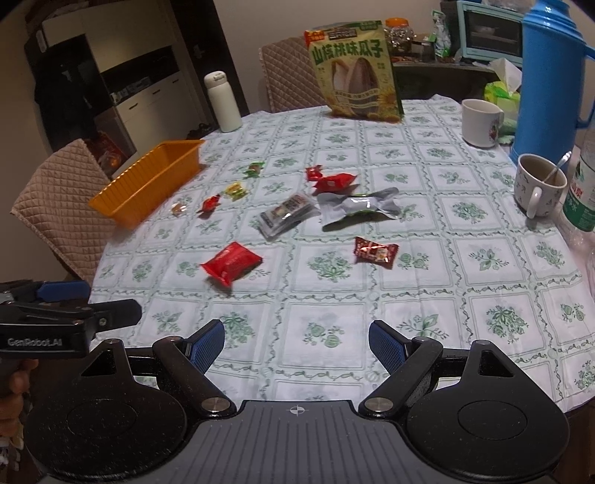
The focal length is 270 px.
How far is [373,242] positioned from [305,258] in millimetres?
85

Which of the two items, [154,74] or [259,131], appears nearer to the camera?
[259,131]

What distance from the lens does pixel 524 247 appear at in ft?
0.89

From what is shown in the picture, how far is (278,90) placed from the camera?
1.18 m

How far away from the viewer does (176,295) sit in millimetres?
350

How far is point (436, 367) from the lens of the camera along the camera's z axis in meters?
0.08

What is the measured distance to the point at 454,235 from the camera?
12.38 inches

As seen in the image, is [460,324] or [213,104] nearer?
[460,324]

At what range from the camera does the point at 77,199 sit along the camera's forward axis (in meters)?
0.82

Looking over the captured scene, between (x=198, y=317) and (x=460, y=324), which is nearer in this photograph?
(x=460, y=324)

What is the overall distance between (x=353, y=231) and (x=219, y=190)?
0.28 meters

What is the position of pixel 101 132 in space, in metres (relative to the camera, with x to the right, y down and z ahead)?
(-1.693, -1.084, 1.792)

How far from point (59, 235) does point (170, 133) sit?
215.2 cm

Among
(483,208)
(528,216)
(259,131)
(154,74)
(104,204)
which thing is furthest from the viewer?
(154,74)

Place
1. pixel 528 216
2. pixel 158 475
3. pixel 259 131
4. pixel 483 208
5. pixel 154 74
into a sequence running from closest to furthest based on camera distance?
pixel 158 475 < pixel 528 216 < pixel 483 208 < pixel 259 131 < pixel 154 74

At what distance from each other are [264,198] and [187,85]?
10.288 feet

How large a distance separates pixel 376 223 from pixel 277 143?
0.35 m

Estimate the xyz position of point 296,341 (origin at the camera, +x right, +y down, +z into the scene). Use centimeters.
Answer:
(0.0, 8.5, 27.3)

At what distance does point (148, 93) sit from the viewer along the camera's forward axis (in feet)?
6.81

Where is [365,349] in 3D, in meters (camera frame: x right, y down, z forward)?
(0.066, 0.088, 0.252)

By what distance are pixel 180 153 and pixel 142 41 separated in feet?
8.44

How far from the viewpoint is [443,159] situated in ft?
1.41

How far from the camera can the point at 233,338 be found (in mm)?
290
